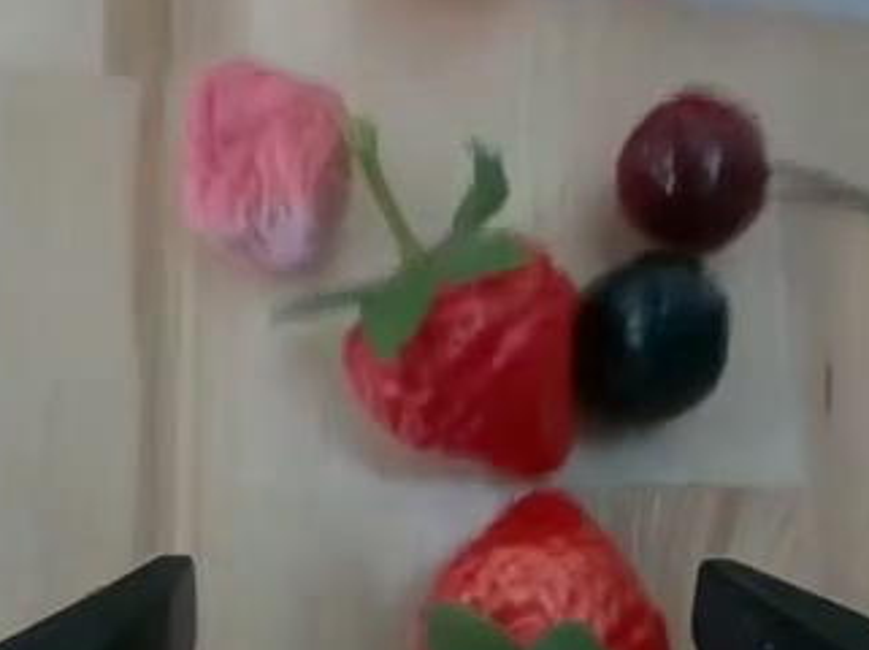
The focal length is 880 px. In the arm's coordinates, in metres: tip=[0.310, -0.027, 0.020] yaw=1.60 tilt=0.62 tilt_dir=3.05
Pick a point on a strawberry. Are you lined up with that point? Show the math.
Strawberry: pixel (550, 605)
Going straight down, the gripper lands at: (451, 596)
Error right in the image ≈ 0.010 m
Error up in the image ≈ -0.002 m
Image right, in the arm's axes = (cos(yaw), sin(yaw)) = (cos(1.60), sin(1.60)) = (-0.029, 1.000)
Image up, in the arm's axes = (-sin(yaw), cos(yaw)) = (-1.000, -0.029)
Move = error right × image right + error up × image up = 0.010 × (-0.029, 1.000) + (-0.002) × (-1.000, -0.029) = (0.002, 0.010) m
New position = tip + move = (0.310, -0.027) + (0.002, 0.010) = (0.312, -0.017) m
Length of the move = √(0.002² + 0.010²) = 0.010 m
Lined up (within 0.02 m)? 0.010 < 0.02, so yes
